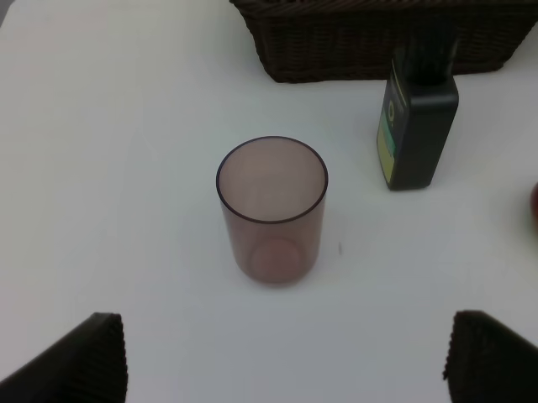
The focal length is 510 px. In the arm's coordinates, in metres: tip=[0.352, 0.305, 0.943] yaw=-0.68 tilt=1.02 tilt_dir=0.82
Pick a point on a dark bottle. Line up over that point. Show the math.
Dark bottle: at (421, 100)
Going straight down, the gripper lands: below the picture
Offset right in the picture ~ 0.115 m
Offset up in the picture ~ 0.215 m
Picture right, in the arm's axes = (cos(yaw), sin(yaw)) = (cos(-0.68), sin(-0.68)) = (0.778, -0.629)
Picture up, in the arm's axes = (-sin(yaw), cos(yaw)) = (0.629, 0.778)
Move = offset right * picture right + offset up * picture up = 0.115 * (0.778, -0.629) + 0.215 * (0.629, 0.778) = (0.225, 0.095) m
Target = tip + move = (0.352, 0.305) + (0.225, 0.095) = (0.577, 0.400) m
Length of the move = sqrt(0.225**2 + 0.095**2) = 0.244 m
Lined up before the move (within 0.02 m)? 0.244 >= 0.02, so no
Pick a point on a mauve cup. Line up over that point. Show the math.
Mauve cup: at (271, 178)
Going straight down, the gripper lands: below the picture
Offset right in the picture ~ 0.016 m
Offset up in the picture ~ 0.176 m
Picture right, in the arm's axes = (cos(yaw), sin(yaw)) = (cos(-0.68), sin(-0.68)) = (0.778, -0.629)
Picture up, in the arm's axes = (-sin(yaw), cos(yaw)) = (0.629, 0.778)
Move = offset right * picture right + offset up * picture up = 0.016 * (0.778, -0.629) + 0.176 * (0.629, 0.778) = (0.123, 0.127) m
Target = tip + move = (0.352, 0.305) + (0.123, 0.127) = (0.475, 0.432) m
Length of the move = sqrt(0.123**2 + 0.127**2) = 0.177 m
Lined up before the move (within 0.02 m)? 0.177 >= 0.02, so no
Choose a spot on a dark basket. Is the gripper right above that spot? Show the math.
Dark basket: at (308, 41)
Going straight down, the gripper lands: below the picture
Offset right in the picture ~ 0.053 m
Offset up in the picture ~ 0.346 m
Picture right, in the arm's axes = (cos(yaw), sin(yaw)) = (cos(-0.68), sin(-0.68)) = (0.778, -0.629)
Picture up, in the arm's axes = (-sin(yaw), cos(yaw)) = (0.629, 0.778)
Move = offset right * picture right + offset up * picture up = 0.053 * (0.778, -0.629) + 0.346 * (0.629, 0.778) = (0.259, 0.236) m
Target = tip + move = (0.352, 0.305) + (0.259, 0.236) = (0.611, 0.541) m
Length of the move = sqrt(0.259**2 + 0.236**2) = 0.350 m
Lined up (within 0.02 m)? 0.350 >= 0.02, so no
